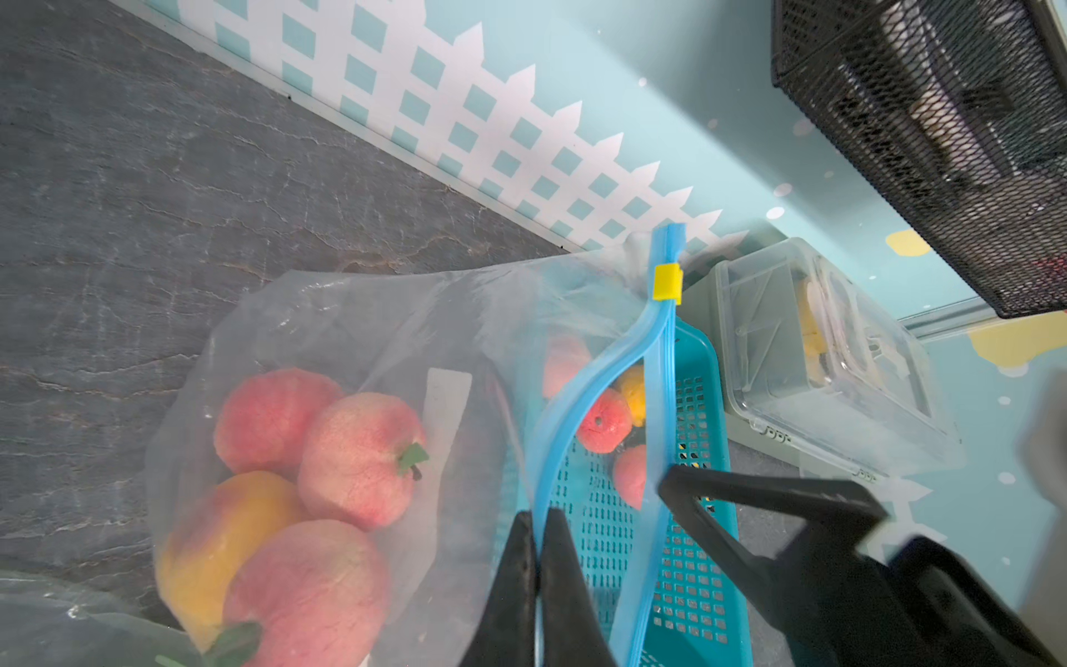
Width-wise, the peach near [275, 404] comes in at 0.060 meters.
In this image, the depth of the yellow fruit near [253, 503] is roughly 0.221 meters.
